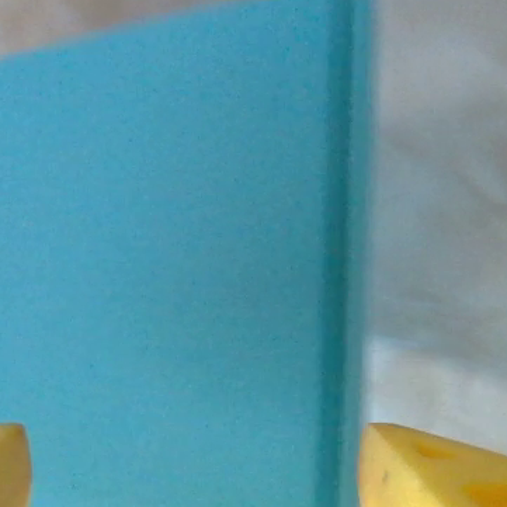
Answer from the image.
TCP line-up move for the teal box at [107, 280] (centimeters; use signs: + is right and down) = -2, 0
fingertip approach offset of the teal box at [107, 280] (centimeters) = 6
